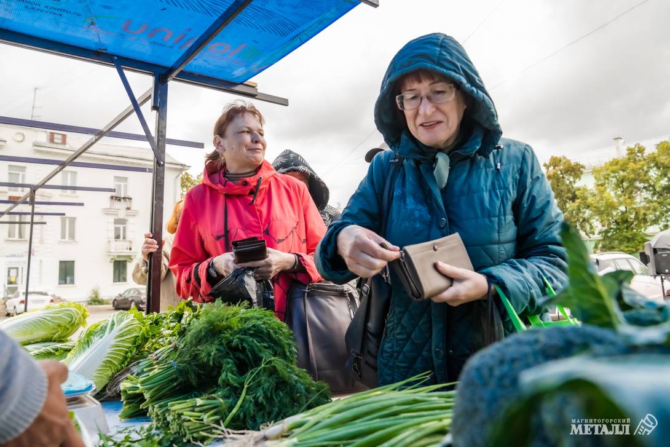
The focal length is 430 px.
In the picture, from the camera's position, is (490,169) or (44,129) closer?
(490,169)

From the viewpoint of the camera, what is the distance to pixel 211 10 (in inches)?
112

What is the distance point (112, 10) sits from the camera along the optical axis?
2.73 metres

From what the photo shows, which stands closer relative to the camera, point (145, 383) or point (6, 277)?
point (145, 383)

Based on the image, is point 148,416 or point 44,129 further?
point 44,129

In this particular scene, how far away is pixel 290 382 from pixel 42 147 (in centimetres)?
3540

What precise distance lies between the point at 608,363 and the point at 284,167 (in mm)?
3574

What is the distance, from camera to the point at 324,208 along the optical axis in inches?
154

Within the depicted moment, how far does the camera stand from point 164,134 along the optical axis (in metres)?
3.50

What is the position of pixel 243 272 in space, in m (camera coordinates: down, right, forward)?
(0.27, -0.49, 2.31)

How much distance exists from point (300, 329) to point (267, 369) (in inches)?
36.9

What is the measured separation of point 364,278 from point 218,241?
1271mm

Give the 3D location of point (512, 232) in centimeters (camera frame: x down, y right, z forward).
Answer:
(3, 68, 163)

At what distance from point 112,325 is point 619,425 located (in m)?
2.56

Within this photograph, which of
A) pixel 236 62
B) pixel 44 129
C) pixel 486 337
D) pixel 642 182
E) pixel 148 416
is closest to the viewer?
pixel 486 337

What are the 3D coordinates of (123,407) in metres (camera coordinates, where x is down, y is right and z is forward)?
(0.83, -0.95, 1.91)

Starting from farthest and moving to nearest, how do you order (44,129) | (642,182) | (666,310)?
(642,182)
(44,129)
(666,310)

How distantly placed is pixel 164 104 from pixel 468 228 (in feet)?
9.45

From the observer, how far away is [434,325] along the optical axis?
1609 mm

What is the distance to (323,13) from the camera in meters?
2.93

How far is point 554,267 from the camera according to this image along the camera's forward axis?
4.95 feet

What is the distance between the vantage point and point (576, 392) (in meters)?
0.37

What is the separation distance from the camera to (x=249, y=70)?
3.69m
